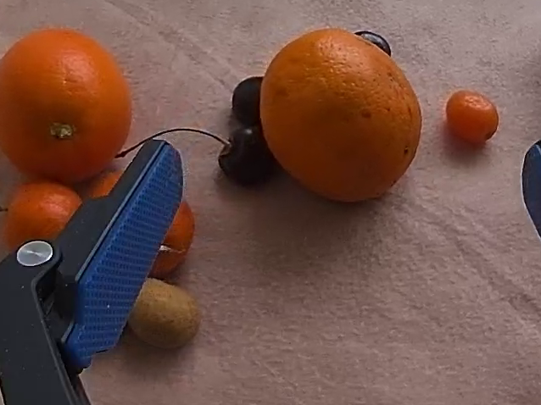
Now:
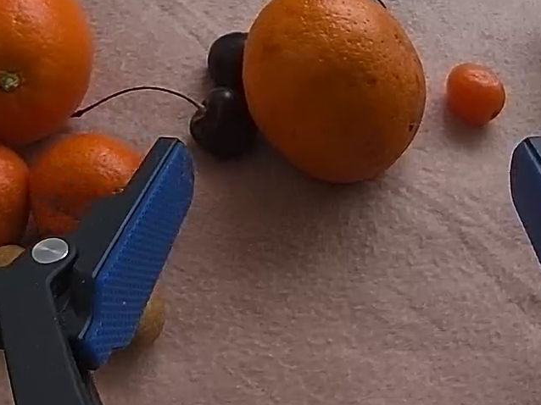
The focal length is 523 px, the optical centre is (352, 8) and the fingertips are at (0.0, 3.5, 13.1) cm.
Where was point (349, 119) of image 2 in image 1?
[348, 148]
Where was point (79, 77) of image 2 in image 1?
[121, 123]
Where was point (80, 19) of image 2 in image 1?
[118, 72]
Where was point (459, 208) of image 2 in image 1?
[455, 220]
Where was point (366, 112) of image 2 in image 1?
[363, 141]
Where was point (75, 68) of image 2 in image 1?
[116, 115]
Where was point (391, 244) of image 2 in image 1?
[394, 252]
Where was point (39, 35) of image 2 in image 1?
[85, 91]
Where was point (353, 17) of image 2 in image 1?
[347, 61]
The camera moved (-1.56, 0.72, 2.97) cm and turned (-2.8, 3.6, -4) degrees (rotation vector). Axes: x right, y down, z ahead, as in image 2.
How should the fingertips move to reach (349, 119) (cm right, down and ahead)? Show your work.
Match in image 1: (348, 148)
Lens distortion: small
With the camera's turn undone = (348, 148) rotated by (2.8, -3.6, 4) degrees = (307, 120)
Shift in x = 307 − 349 = -42 px
Pixels from centre = 307 − 352 = -45 px
Depth = (focal length × move right − pixels from centre × move ahead) ÷ shift = (523 × (-1.56) − (-45) × 2.97) ÷ (-42) = (-815.88 − (-133.65)) ÷ (-42) = -682.23 ÷ (-42) = 16.2 cm
Right of the camera = (x − centre x) × depth ÷ focal length = (349 − 352) × 16.2 ÷ 523 = -0.1 cm
Down from the camera = (y − centre y) × depth ÷ focal length = (119 − 8) × 16.2 ÷ 523 = 3.4 cm
Offset = (right, down, depth) − fingertips = (-0.1, 3.4, 16.2) − (0.0, 3.5, 13.1) = (-0.1, -0.1, 3.1) cm
Between the fingers? no
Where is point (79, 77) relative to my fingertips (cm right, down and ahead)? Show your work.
Match in image 1: (121, 123)
Lens distortion: too large to triangulate
Depth ≈ 15.6 cm
Right of the camera ≈ -9.1 cm
Down from the camera ≈ 2.3 cm
Offset = (right, down, depth) − fingertips = (-9.1, 2.3, 15.6) − (0.0, 3.5, 13.1) = (-9.1, -1.2, 2.5) cm
Between the fingers? no
